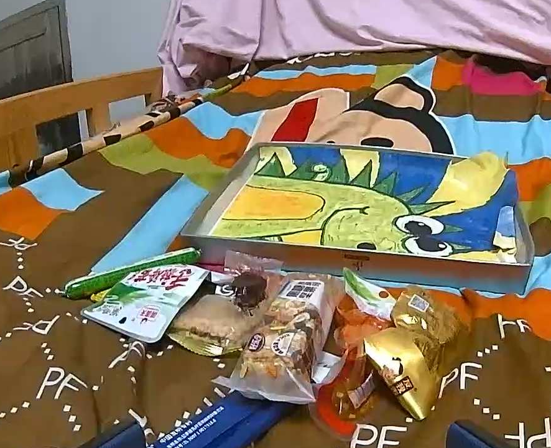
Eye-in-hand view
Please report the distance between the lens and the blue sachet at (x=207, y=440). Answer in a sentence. Seen from the camera, the blue sachet at (x=207, y=440) lies at a depth of 9.1 inches.
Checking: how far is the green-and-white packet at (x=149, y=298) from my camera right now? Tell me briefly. The green-and-white packet at (x=149, y=298) sits 13.5 inches from the camera.
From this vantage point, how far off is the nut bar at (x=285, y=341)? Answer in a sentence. The z-distance from the camera to the nut bar at (x=285, y=341) is 10.7 inches.
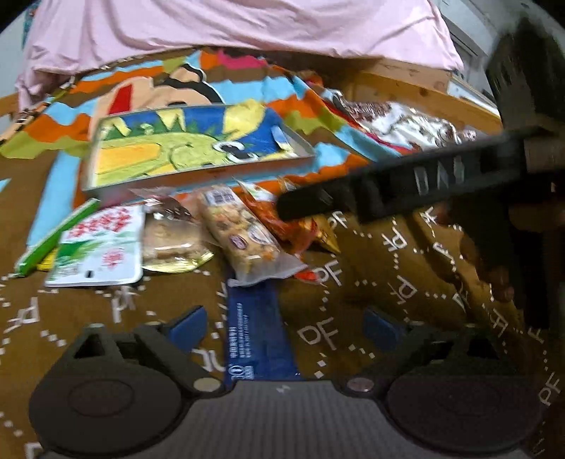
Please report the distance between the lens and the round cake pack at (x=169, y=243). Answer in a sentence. Seen from the camera, the round cake pack at (x=169, y=243) lies at a depth of 7.6 inches.
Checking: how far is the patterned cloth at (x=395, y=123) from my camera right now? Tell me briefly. The patterned cloth at (x=395, y=123) sits 20.3 inches from the camera.
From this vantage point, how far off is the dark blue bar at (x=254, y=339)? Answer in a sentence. The z-distance from the camera to the dark blue bar at (x=254, y=339) is 6.2 inches.
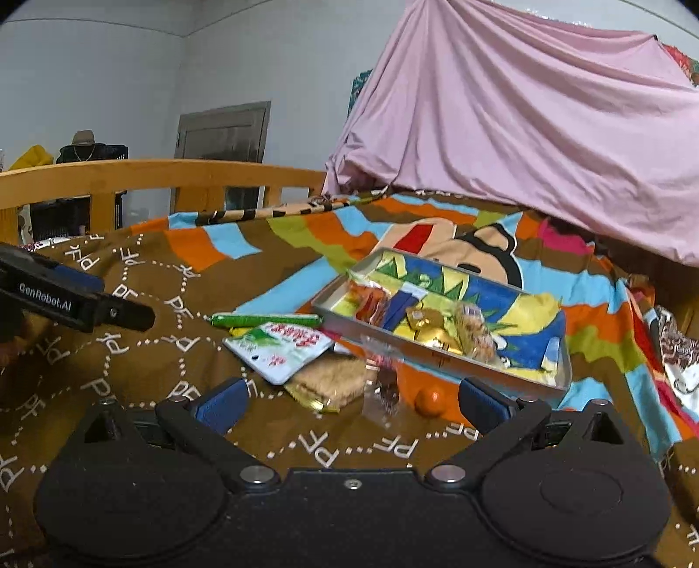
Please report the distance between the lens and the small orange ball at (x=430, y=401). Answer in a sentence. Seen from the camera, the small orange ball at (x=430, y=401) lies at a depth of 11.7 inches.
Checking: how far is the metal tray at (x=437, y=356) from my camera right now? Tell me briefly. The metal tray at (x=437, y=356) sits 14.4 inches from the camera.
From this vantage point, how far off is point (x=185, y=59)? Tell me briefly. The z-distance from the camera to point (x=185, y=59) is 62.9 inches.
